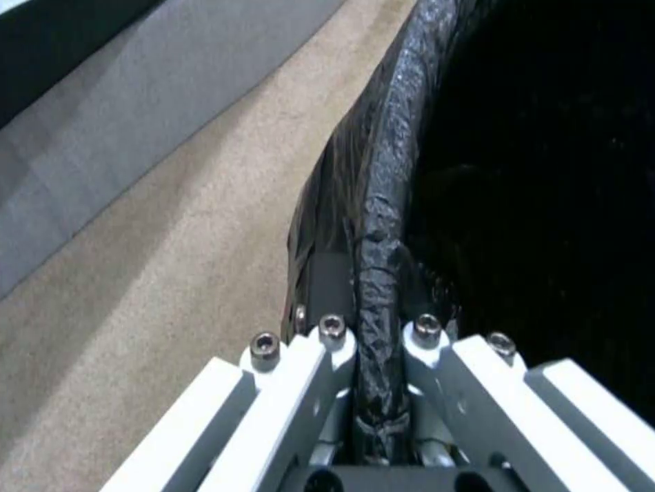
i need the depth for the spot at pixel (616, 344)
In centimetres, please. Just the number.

21

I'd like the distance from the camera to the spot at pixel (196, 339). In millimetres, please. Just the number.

437

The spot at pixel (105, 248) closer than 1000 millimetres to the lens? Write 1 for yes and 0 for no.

1

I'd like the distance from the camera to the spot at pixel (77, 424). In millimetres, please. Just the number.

381

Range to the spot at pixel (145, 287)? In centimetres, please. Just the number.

46

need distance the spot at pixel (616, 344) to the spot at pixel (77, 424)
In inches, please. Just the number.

20

